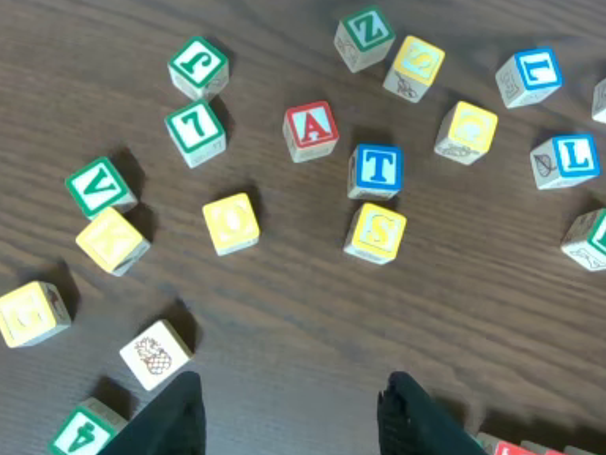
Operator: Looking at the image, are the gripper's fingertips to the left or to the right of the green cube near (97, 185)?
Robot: right
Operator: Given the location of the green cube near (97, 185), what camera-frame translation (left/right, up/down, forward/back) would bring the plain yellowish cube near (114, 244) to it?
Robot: 13 millimetres to the left; 36 millimetres up; 7 millimetres forward
